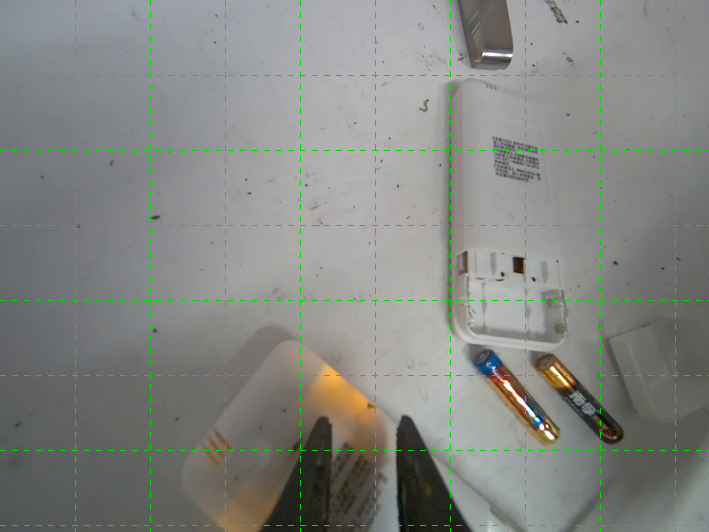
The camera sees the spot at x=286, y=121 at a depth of 14 cm.
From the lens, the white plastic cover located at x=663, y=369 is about 14 cm away.
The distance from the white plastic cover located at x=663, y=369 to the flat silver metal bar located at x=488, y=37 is 19 cm.
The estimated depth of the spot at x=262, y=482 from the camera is 9 cm.
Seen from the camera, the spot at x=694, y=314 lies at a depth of 16 cm.
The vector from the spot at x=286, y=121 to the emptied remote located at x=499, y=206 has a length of 11 cm.
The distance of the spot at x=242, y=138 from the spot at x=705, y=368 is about 25 cm.
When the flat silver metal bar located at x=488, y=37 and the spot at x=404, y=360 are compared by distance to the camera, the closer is the spot at x=404, y=360.
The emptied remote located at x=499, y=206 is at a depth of 13 cm.
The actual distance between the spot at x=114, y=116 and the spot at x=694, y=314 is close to 31 cm.
